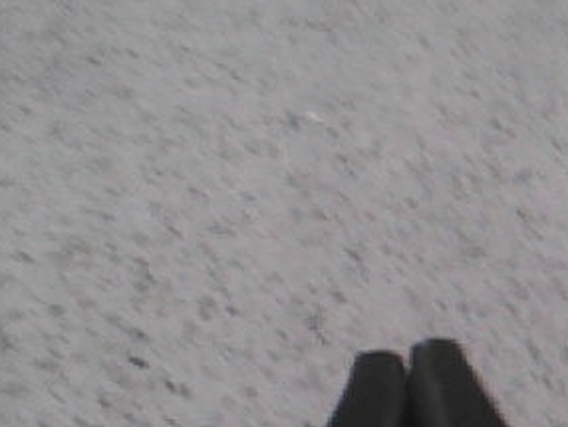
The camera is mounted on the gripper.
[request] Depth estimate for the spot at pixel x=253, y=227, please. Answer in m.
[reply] 0.231 meters
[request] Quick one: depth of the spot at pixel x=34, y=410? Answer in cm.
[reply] 19.0 centimeters
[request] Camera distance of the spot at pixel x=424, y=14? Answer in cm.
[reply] 32.3 centimeters
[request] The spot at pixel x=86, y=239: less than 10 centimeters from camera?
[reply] No
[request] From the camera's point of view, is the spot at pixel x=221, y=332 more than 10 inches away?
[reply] No
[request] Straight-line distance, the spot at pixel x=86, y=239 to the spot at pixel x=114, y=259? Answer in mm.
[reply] 10 millimeters
